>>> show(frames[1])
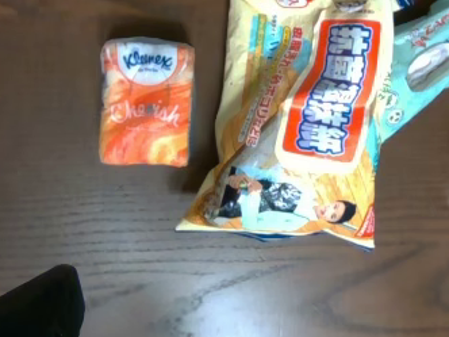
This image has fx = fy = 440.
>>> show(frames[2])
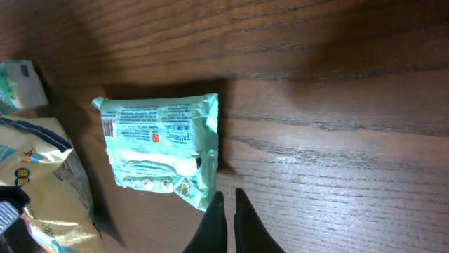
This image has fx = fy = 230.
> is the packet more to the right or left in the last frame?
left
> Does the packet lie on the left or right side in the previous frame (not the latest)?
left
